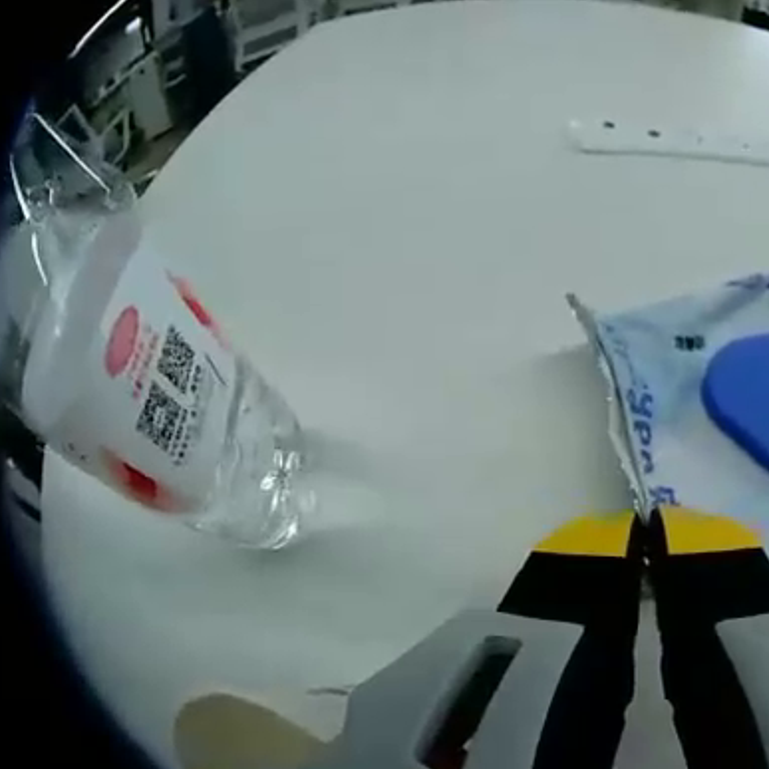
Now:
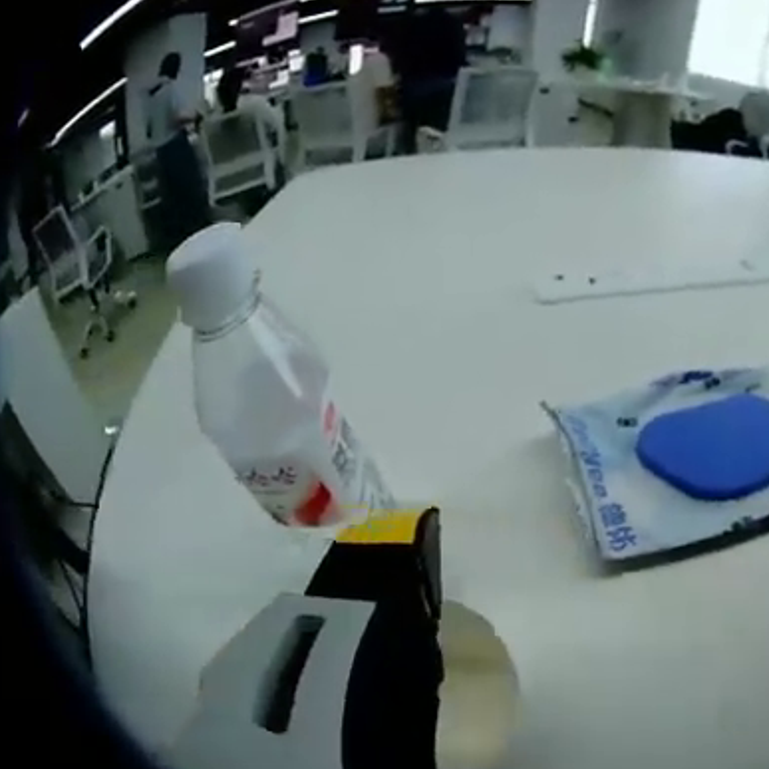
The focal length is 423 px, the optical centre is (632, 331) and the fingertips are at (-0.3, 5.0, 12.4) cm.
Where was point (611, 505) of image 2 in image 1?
[659, 489]
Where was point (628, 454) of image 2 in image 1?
[690, 396]
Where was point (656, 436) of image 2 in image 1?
[731, 372]
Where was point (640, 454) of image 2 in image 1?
[708, 398]
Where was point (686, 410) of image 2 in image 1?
out of view
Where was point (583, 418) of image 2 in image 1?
[627, 331]
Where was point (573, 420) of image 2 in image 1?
[614, 334]
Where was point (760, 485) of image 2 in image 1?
out of view
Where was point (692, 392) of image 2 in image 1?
out of view
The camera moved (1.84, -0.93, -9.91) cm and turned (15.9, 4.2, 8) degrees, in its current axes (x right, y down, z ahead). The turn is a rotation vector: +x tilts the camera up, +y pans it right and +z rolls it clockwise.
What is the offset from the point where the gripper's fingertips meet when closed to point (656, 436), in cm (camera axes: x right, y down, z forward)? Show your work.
Match in image 1: (731, 372)
Lens distortion: small
Without the rotation = (731, 372) rotated by (-15.9, -4.2, -8) degrees = (717, 482)
Shift in x = 717 - 656 = 61 px
Pixels from centre = 717 - 632 = 85 px
Depth = (focal length × move right - pixels from centre × move ahead) / shift = (423 × 1.84 - 85 × (-9.91)) / 61 = (778.32 - (-842.35)) / 61 = 1620.67 / 61 = 26.6 cm
Right of the camera = (x - centre x) × depth / focal length = (656 - 632) × 26.6 / 423 = 1.5 cm
Down from the camera = (y - centre y) × depth / focal length = (436 - 331) × 26.6 / 423 = 6.6 cm
From the fingertips = (right, down, depth) - fingertips = (1.5, 6.6, 26.6) - (-0.3, 5.0, 12.4) = (1.8, 1.6, 14.2) cm
Between the fingers? no
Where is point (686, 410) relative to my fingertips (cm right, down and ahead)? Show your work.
Match in image 1: out of view, so can't triangulate
Depth by eye ≈ 28.1 cm
Right of the camera = (x - centre x) × depth / focal length = (686 - 632) × 28.1 / 423 = 3.6 cm
Down from the camera = (y - centre y) × depth / focal length = (410 - 331) × 28.1 / 423 = 5.2 cm
From the fingertips = (right, down, depth) - fingertips = (3.6, 5.2, 28.1) - (-0.3, 5.0, 12.4) = (3.9, 0.2, 15.7) cm
Between the fingers? no
